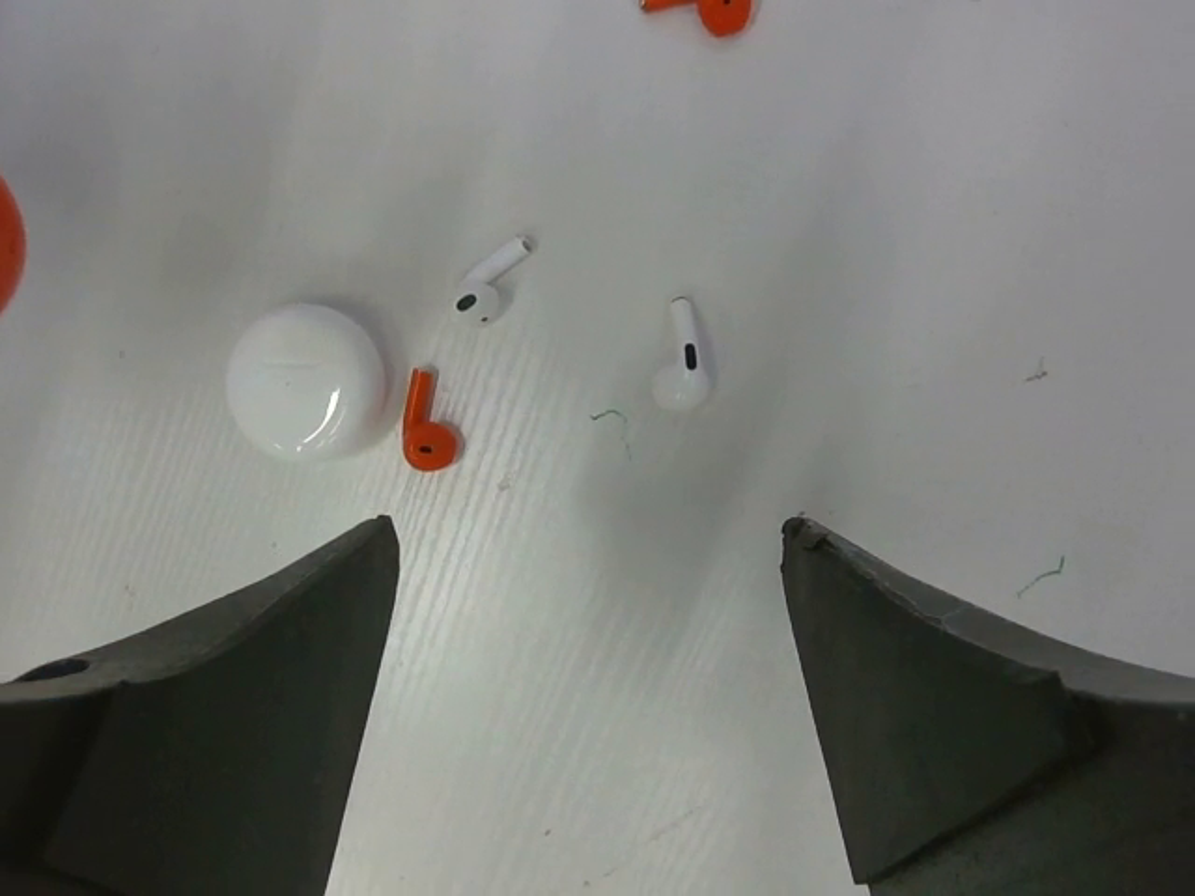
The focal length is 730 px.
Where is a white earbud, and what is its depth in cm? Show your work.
Location: (682, 383)
Edges: (682, 299), (682, 409)
Span in pixels = 409 − 299 = 110 px
Real span ≈ 3.3 cm
Depth = focal length × real span ÷ span in pixels = 730 × 3.3 ÷ 110 = 21.9 cm
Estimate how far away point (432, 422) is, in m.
0.227
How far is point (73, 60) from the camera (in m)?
0.240
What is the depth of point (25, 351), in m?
0.248
